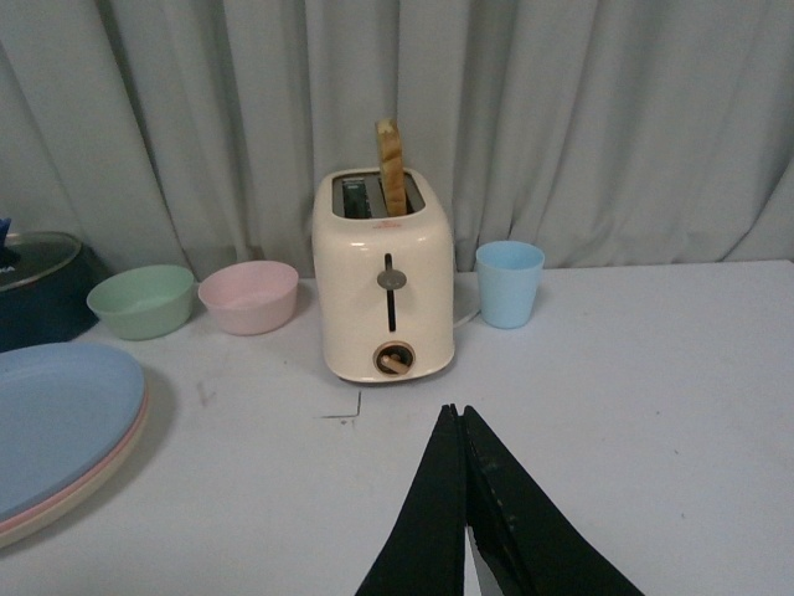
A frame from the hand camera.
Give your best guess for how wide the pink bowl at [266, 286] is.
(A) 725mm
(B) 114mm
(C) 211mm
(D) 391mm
B
